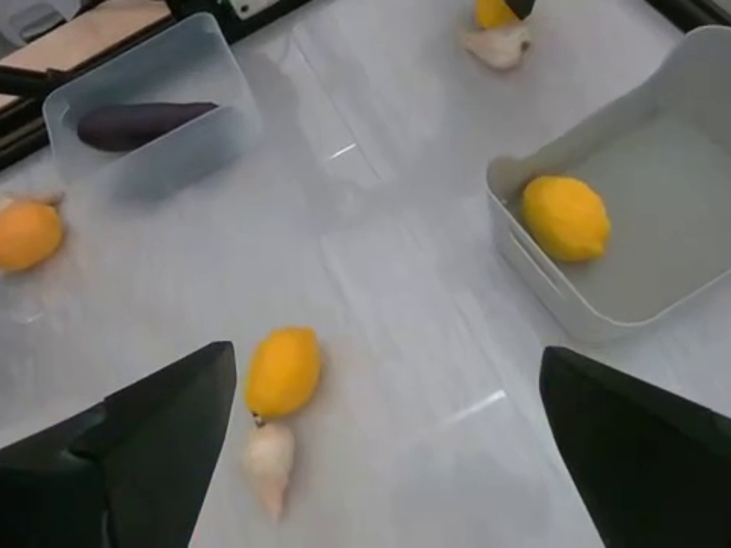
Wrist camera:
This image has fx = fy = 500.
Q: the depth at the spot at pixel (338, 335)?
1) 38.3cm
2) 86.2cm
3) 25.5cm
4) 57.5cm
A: 1
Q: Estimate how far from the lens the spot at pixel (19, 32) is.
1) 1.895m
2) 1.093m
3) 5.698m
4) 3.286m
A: 1
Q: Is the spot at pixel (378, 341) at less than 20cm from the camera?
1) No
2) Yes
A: 1
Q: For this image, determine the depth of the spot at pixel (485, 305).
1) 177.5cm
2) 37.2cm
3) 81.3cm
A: 2
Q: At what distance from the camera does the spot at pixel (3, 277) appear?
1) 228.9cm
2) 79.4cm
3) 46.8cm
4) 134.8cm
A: 3
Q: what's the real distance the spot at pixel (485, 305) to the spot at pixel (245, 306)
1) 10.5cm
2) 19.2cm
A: 2
